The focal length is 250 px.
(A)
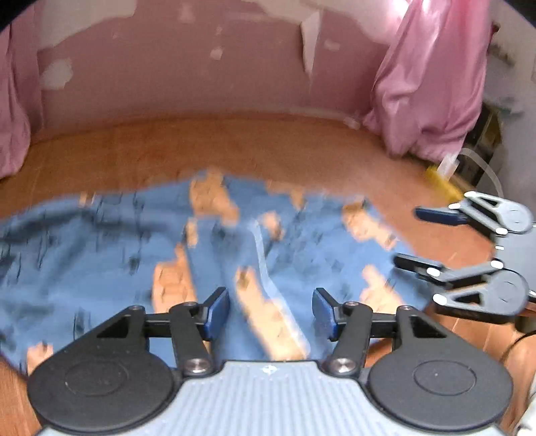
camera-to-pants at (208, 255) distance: 22.5 cm.
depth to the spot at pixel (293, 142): 47.1 cm.
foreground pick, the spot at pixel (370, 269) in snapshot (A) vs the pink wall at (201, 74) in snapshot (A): The spot at pixel (370, 269) in snapshot (A).
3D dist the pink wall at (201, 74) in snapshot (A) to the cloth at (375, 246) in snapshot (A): 47.2 cm.
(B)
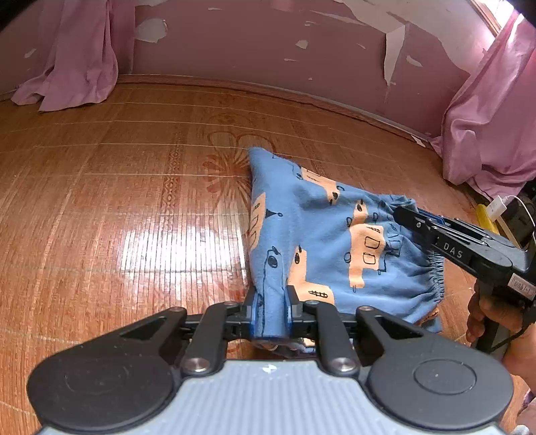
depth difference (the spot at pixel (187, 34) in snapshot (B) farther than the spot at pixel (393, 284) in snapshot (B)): 18.8 cm.
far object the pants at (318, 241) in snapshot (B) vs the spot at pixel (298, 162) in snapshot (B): The spot at pixel (298, 162) in snapshot (B).
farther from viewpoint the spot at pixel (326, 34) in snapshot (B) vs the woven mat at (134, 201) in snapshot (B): The spot at pixel (326, 34) in snapshot (B).
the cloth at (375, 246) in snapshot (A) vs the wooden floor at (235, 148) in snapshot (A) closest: The cloth.
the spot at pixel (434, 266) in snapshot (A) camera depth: 22.2 cm.
